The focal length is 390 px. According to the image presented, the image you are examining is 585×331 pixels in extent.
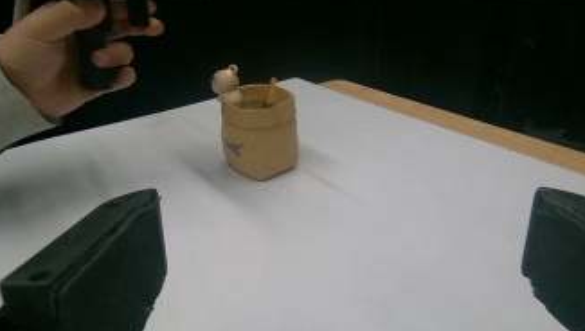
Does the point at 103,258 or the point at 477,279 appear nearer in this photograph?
the point at 103,258

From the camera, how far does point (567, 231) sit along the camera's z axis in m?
0.07

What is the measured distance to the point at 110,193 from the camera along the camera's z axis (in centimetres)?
39.0

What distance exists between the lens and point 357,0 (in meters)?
1.43

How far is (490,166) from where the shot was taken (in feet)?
1.32

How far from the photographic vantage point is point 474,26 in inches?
57.53

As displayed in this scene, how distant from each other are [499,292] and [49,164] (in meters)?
0.47

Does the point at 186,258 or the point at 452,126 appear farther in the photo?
the point at 452,126

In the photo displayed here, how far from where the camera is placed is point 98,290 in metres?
0.07

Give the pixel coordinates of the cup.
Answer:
[260,130]

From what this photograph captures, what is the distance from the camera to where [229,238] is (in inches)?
12.57

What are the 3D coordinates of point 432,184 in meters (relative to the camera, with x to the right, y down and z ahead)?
(0.138, 0.019, 0.379)

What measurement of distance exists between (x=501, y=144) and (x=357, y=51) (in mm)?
1125

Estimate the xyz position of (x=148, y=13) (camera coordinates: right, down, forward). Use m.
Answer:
(-0.129, -0.137, 0.360)

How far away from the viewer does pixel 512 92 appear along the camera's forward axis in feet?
4.94

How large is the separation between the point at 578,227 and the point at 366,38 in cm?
157.4

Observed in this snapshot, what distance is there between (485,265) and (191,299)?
0.685 ft

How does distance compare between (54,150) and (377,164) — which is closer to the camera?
(377,164)
